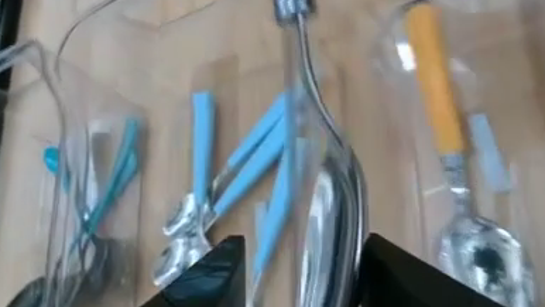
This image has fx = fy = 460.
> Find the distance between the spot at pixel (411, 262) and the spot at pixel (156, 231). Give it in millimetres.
Roughly 301 millimetres in a straight line.
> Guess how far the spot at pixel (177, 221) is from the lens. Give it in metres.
The spot at pixel (177, 221) sits about 0.333 metres away.
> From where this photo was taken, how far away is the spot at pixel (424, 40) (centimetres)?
The spot at pixel (424, 40) sits about 27.3 centimetres away.
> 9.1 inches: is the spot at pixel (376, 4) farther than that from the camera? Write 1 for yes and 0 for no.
1
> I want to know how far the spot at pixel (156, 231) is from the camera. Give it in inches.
I'd say 14.2 inches.
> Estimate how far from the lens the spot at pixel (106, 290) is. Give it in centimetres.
Approximately 36.8 centimetres.
